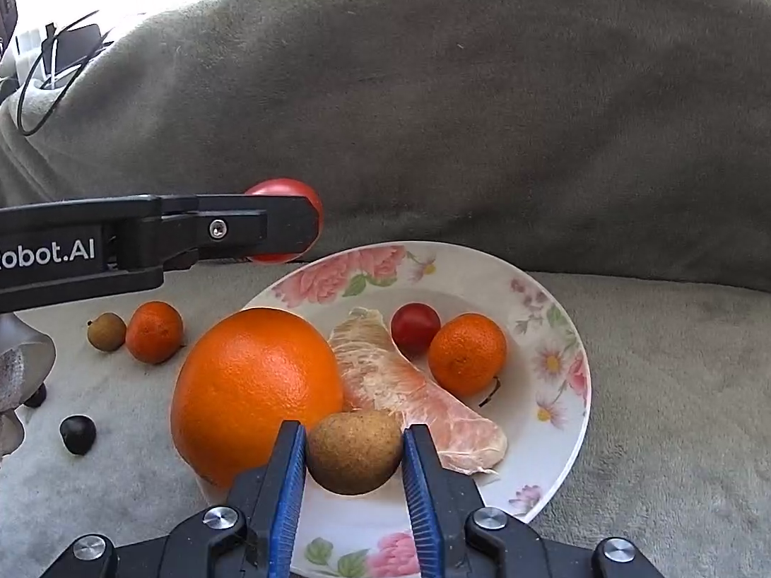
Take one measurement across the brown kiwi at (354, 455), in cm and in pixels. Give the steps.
Physical span: about 2.5 cm
Edges: (354, 409), (354, 496)
Span in the image = 496 - 409 = 87 px
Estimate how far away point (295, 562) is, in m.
0.134
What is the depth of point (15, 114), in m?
0.280
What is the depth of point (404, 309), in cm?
21.8
